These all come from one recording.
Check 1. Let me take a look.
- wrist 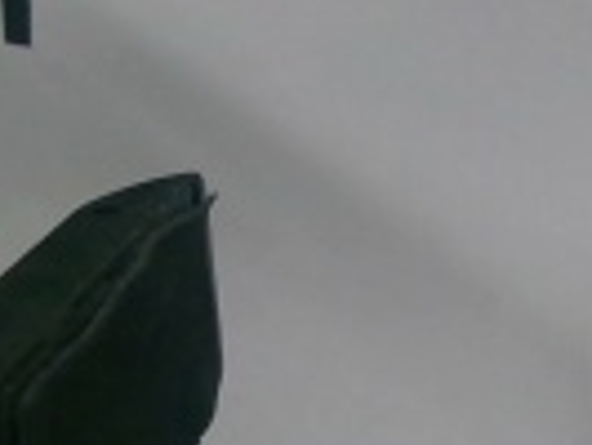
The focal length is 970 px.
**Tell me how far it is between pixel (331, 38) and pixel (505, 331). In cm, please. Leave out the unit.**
15.7

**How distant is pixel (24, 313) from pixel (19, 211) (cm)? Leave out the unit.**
21.7

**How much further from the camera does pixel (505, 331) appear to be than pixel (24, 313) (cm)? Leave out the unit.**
16.4

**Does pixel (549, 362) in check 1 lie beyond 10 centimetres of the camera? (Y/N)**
Y

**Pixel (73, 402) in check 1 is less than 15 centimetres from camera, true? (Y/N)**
Y

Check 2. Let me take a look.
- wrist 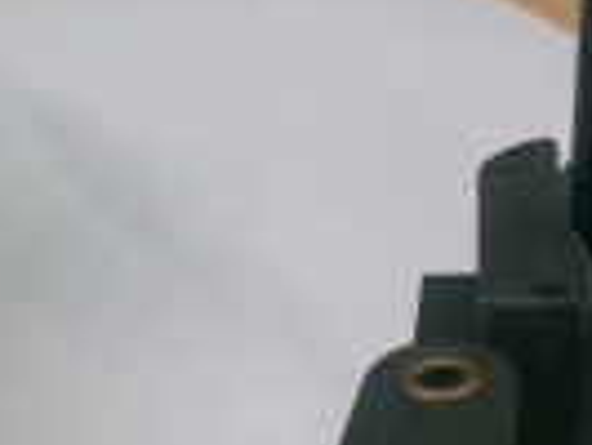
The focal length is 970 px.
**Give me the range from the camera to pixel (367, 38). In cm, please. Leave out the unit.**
49.9

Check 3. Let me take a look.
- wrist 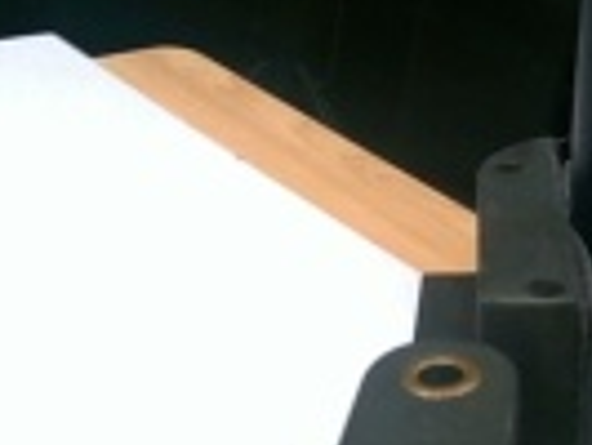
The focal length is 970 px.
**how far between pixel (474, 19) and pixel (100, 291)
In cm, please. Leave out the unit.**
126.2

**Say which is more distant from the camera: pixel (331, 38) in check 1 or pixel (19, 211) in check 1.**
pixel (331, 38) in check 1

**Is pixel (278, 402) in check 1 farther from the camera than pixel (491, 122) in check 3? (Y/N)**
N

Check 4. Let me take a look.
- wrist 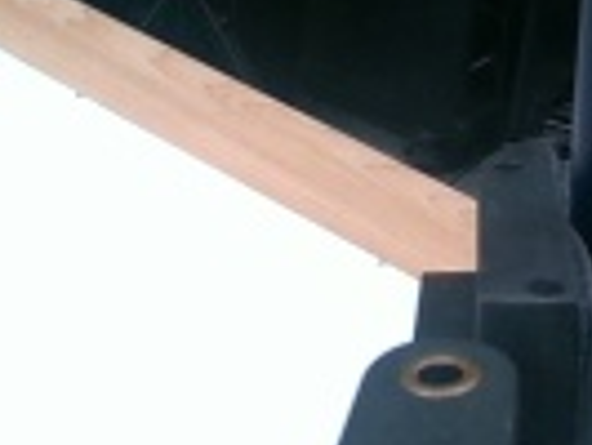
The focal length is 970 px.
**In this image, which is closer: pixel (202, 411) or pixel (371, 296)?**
pixel (202, 411)

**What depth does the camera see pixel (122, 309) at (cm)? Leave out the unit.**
38.9

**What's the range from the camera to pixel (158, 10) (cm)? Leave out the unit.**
160.9

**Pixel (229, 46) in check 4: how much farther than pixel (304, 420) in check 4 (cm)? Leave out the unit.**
125.1

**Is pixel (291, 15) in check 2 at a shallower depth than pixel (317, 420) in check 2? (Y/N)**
N

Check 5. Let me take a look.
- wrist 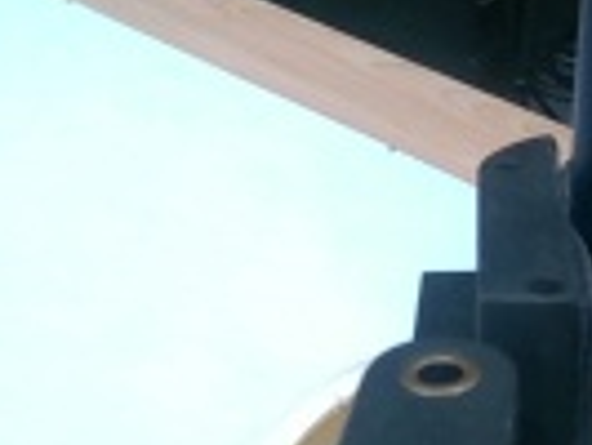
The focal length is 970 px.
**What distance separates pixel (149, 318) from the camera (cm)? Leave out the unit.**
31.6

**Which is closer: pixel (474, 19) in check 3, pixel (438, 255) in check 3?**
pixel (438, 255) in check 3

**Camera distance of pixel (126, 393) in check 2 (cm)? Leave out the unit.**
28.9

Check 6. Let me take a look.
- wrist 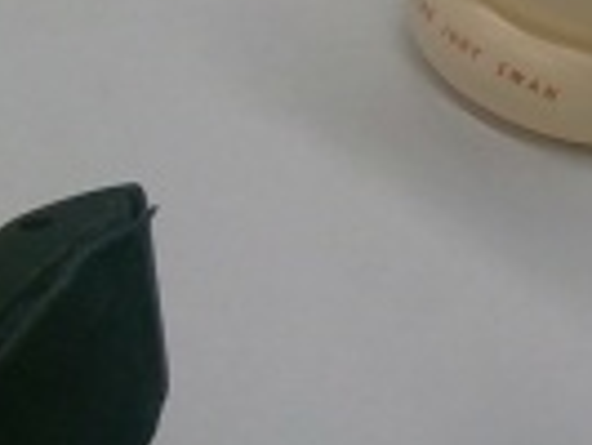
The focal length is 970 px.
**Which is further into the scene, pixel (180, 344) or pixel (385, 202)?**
pixel (385, 202)

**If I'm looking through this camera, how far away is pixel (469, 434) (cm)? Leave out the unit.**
19.0

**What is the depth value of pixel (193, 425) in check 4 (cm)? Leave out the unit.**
34.2

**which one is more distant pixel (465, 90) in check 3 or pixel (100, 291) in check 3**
pixel (465, 90) in check 3

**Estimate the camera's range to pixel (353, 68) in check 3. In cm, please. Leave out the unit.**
164.6

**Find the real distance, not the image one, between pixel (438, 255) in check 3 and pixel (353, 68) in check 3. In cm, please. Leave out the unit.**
115.2

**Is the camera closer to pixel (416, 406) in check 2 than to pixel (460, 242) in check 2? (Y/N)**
Y

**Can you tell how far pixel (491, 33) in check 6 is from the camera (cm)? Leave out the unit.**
24.8

